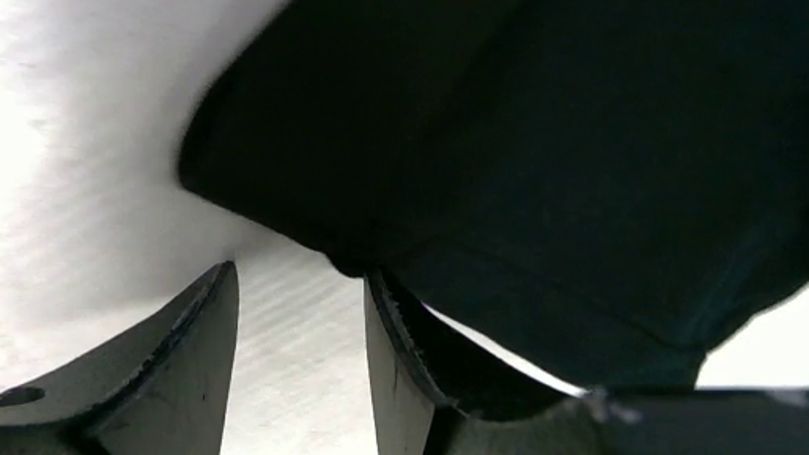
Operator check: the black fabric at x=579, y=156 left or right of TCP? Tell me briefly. Right, no doubt.
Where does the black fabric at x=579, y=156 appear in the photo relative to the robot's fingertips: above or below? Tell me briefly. The black fabric at x=579, y=156 appears above the robot's fingertips in the photo.
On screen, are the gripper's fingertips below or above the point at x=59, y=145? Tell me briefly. The gripper's fingertips appear below the point at x=59, y=145 in the photo.
